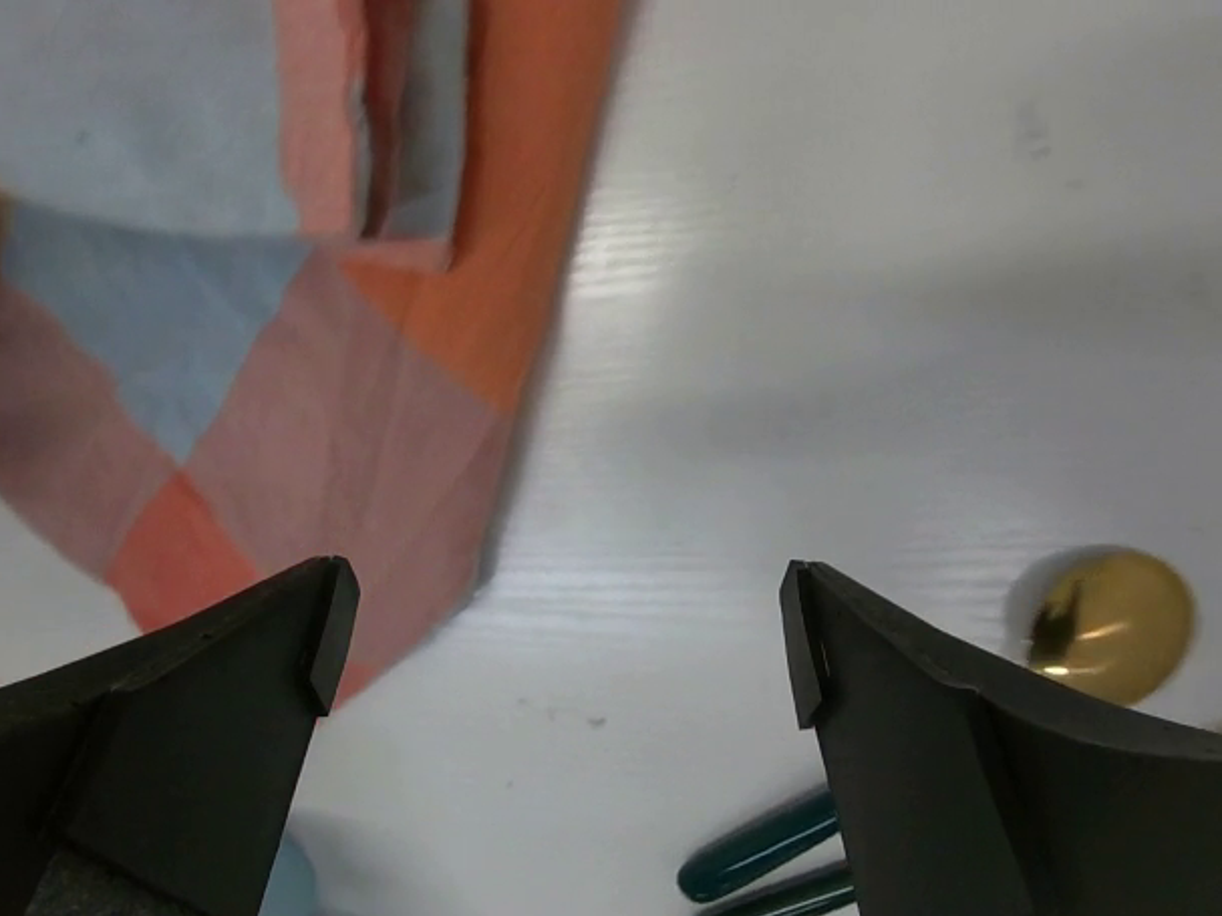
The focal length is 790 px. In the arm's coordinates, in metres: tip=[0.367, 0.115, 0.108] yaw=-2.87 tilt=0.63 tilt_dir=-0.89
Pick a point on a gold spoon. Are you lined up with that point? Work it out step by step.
Gold spoon: pixel (1112, 629)
Going straight down, the gripper lands at: (664, 456)
Offset right in the image: about 0.125 m
Offset up in the image: about -0.040 m
Image right, in the arm's axes = (cos(yaw), sin(yaw)) = (cos(-2.87), sin(-2.87)) = (-0.963, -0.268)
Image up, in the arm's axes = (-sin(yaw), cos(yaw)) = (0.268, -0.963)
Move = offset right * image right + offset up * image up = 0.125 * (-0.963, -0.268) + (-0.040) * (0.268, -0.963) = (-0.131, 0.005) m
Goal = tip + move = (0.367, 0.115) + (-0.131, 0.005) = (0.236, 0.120) m
Distance to move = sqrt((-0.131)^2 + 0.005^2) = 0.131 m
Lined up (within 0.02 m)? 0.131 >= 0.02, so no
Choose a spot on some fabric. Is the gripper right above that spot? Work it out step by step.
Fabric: pixel (196, 373)
Going straight down, the gripper lands at: (664, 456)
Offset right in the image: about -0.155 m
Offset up in the image: about 0.018 m
Image right, in the arm's axes = (cos(yaw), sin(yaw)) = (cos(-2.87), sin(-2.87)) = (-0.963, -0.268)
Image up, in the arm's axes = (-sin(yaw), cos(yaw)) = (0.268, -0.963)
Move = offset right * image right + offset up * image up = -0.155 * (-0.963, -0.268) + 0.018 * (0.268, -0.963) = (0.154, 0.024) m
Goal = tip + move = (0.367, 0.115) + (0.154, 0.024) = (0.521, 0.139) m
Distance to move = sqrt(0.154^2 + 0.024^2) = 0.156 m
Lined up (within 0.02 m)? 0.156 >= 0.02, so no
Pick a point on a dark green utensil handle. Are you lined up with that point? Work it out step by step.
Dark green utensil handle: pixel (735, 860)
Going straight down, the gripper lands at: (664, 456)
Offset right in the image: about 0.029 m
Offset up in the image: about -0.139 m
Image right, in the arm's axes = (cos(yaw), sin(yaw)) = (cos(-2.87), sin(-2.87)) = (-0.963, -0.268)
Image up, in the arm's axes = (-sin(yaw), cos(yaw)) = (0.268, -0.963)
Move = offset right * image right + offset up * image up = 0.029 * (-0.963, -0.268) + (-0.139) * (0.268, -0.963) = (-0.065, 0.126) m
Goal = tip + move = (0.367, 0.115) + (-0.065, 0.126) = (0.302, 0.241) m
Distance to move = sqrt((-0.065)^2 + 0.126^2) = 0.142 m
Lined up (within 0.02 m)? 0.142 >= 0.02, so no
